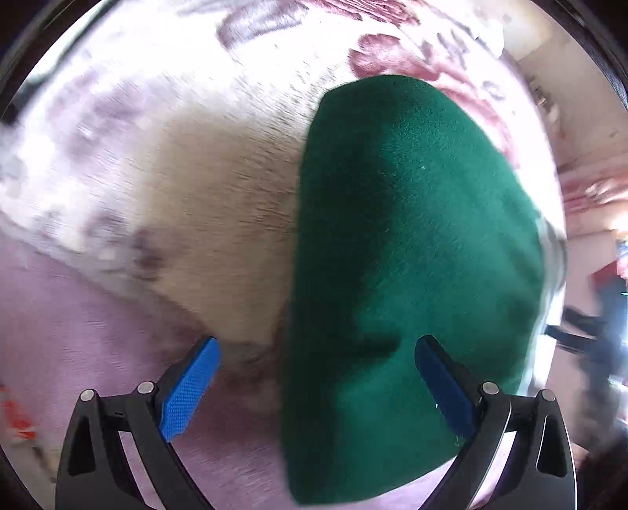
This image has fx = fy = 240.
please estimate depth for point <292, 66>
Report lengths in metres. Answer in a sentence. From the lens, point <292, 66> is about 0.188 metres away.
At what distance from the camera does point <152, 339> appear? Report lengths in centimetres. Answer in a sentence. The camera is separated from point <152, 339> by 13.4 centimetres.
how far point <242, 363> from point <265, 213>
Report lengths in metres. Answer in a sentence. The real-world distance between point <242, 363> and point <265, 213> is approximately 0.107 metres.
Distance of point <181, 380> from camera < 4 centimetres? no
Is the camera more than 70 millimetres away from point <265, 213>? yes
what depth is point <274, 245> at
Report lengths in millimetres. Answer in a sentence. The range from the camera to point <274, 245> is 167 millimetres.
